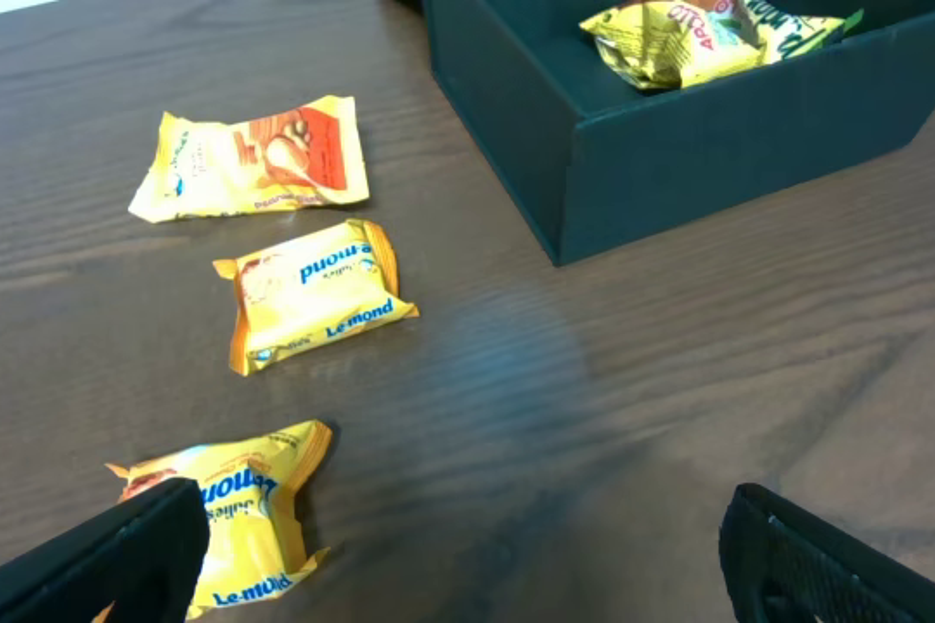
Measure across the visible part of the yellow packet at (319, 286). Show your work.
Actual span ≈ 7.2 cm
Endpoints: (237, 316), (396, 260)
Span in pixels = √((396 − 237)² + (316 − 260)²) = 169 px
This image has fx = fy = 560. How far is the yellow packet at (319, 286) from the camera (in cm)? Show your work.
Distance from the camera = focal length × actual span ÷ span in pixels = 560 × 7.2 ÷ 169 = 23.9 cm
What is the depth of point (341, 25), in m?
0.415
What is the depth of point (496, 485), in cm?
20.5
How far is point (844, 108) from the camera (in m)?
0.243
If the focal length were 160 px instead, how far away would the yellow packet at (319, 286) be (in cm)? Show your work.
Distance from the camera = focal length × actual span ÷ span in pixels = 160 × 7.2 ÷ 169 = 6.8 cm
